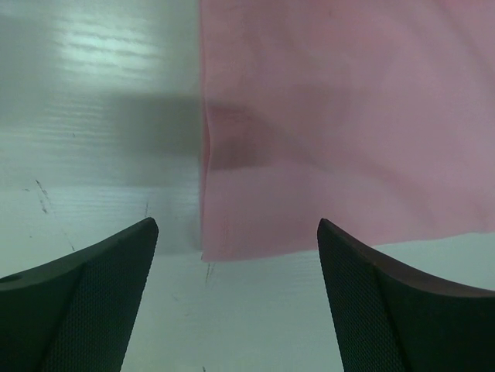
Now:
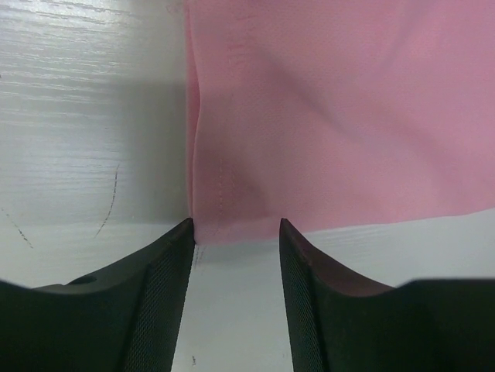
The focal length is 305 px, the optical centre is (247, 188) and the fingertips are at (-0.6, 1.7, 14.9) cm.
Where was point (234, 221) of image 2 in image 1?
[244, 238]
